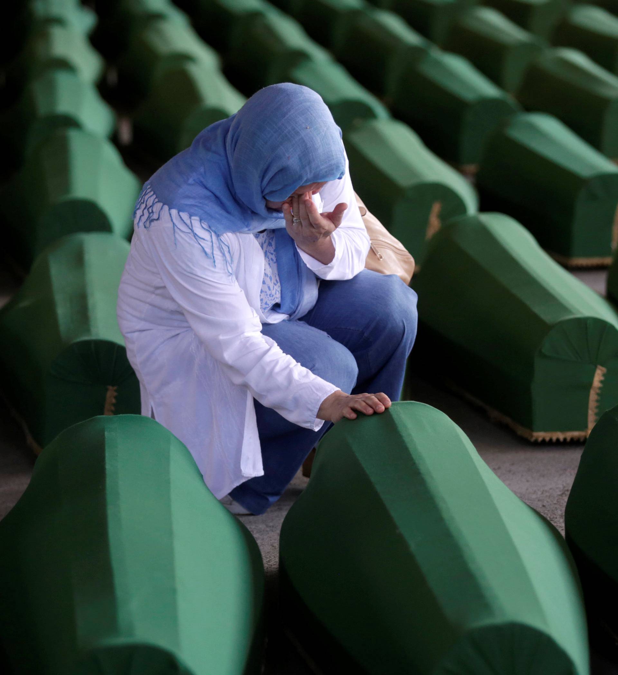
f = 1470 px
Input: Measure the straight-line distance from the blue hijab @ (253,174) to the woman @ (260,296). Use a full sentence.
Output: From the blue hijab @ (253,174) to the woman @ (260,296) it is 0.33 meters.
Input: How far into the scene is the beige handbag @ (385,248), counting from the camera? Use a full sentence.
Output: From the viewpoint of this photo, the beige handbag @ (385,248) is 3.54 meters away.
Input: At what distance from the camera does the woman @ (260,296) appear? Use a full sentence.
Output: In this image, the depth of the woman @ (260,296) is roughly 3.26 meters.
Input: From the camera's point of view, which is nearer: the green casket lid @ (405,182) or the denim trousers @ (339,356)? Use a full sentence.
Output: The green casket lid @ (405,182) and the denim trousers @ (339,356) differ in depth, and the closer of them is the denim trousers.
